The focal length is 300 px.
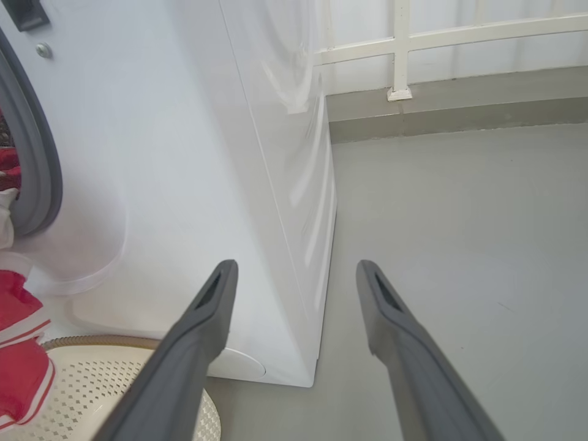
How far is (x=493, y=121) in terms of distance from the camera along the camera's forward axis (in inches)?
29.97

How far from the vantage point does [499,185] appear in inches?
24.12

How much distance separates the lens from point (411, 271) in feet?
1.658

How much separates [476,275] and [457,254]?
4.7 cm

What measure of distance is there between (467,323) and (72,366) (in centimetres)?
54.4

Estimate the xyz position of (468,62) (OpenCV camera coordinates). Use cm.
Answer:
(51.1, -46.2, 87.4)

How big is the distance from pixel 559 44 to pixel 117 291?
118.3cm

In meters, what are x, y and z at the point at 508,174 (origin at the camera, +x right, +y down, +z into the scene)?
(0.448, -0.096, 0.629)

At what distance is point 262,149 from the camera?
22.3cm

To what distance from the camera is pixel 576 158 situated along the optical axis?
618 millimetres

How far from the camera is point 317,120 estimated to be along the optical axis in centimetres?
45.1

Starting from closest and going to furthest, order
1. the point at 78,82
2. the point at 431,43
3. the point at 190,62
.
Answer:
the point at 190,62
the point at 78,82
the point at 431,43

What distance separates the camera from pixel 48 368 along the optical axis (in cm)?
26.4

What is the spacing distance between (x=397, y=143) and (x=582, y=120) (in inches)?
17.13

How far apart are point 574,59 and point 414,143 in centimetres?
53.4

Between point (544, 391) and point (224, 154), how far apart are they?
439 mm

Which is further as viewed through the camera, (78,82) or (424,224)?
(424,224)

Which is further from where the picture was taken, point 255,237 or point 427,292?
point 427,292

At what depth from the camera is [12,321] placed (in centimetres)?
22.7

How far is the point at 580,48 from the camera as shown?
797 millimetres

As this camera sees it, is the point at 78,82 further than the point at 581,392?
No

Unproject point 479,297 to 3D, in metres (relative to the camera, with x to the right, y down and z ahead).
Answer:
(0.273, 0.113, 0.446)

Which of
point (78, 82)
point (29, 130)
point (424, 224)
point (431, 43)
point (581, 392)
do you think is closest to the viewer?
point (78, 82)
